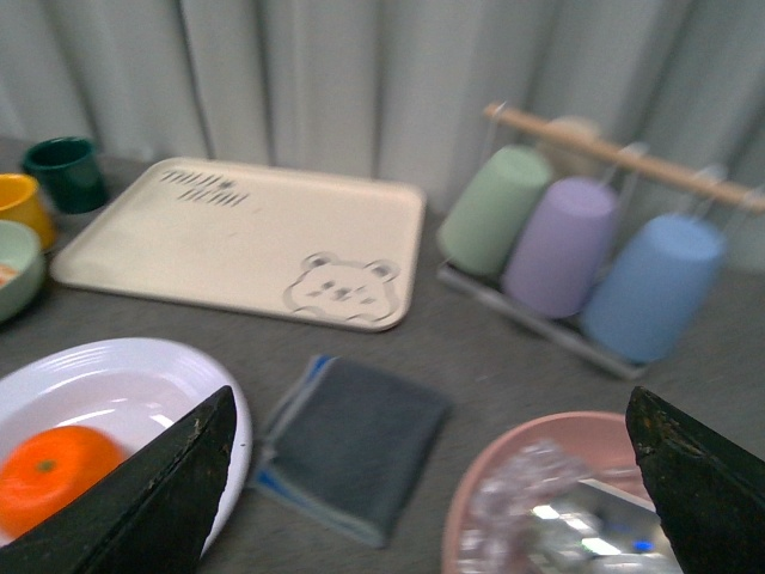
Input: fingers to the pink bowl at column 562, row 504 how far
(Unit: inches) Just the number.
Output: 8.7
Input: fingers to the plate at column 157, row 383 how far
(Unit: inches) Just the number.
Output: 13.7
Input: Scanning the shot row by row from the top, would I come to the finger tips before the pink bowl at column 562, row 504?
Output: yes
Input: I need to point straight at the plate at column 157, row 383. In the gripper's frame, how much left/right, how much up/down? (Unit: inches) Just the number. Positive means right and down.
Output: [-7.6, 7.4]
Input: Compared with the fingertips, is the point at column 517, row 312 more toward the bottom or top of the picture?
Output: top
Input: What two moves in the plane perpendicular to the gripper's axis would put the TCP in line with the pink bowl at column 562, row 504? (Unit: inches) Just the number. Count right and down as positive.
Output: [3.7, 6.8]
